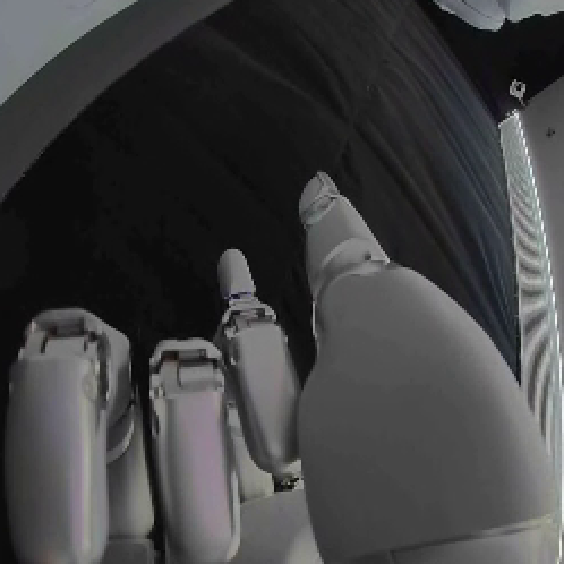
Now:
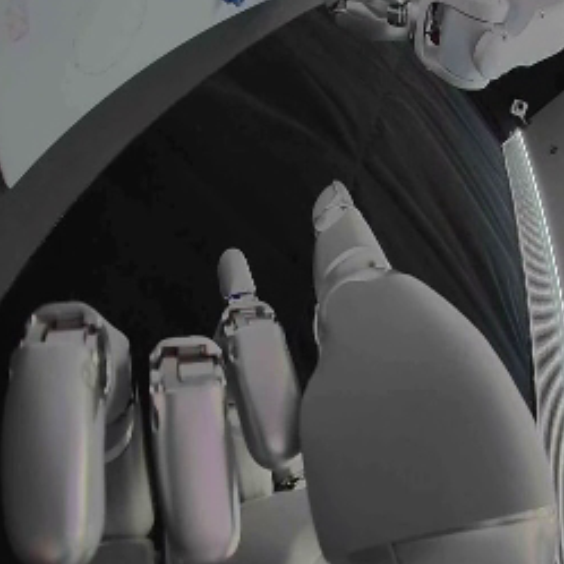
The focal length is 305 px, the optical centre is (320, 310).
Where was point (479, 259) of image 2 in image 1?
[469, 234]
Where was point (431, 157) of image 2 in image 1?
[425, 129]
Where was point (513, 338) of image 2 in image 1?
[501, 318]
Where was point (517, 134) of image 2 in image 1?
[514, 115]
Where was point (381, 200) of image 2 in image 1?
[372, 166]
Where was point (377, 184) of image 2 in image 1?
[368, 150]
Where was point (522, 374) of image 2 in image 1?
[510, 355]
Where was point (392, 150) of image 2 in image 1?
[386, 118]
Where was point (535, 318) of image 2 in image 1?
[524, 298]
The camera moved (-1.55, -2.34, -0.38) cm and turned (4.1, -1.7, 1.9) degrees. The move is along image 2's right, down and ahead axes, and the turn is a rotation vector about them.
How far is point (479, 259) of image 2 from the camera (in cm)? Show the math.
In image 1: (469, 234)
Lens distortion: too large to triangulate
Depth by eye ≈ 133.2 cm
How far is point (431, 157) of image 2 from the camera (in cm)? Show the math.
In image 1: (425, 129)
Lens distortion: too large to triangulate
Depth by eye ≈ 134.1 cm
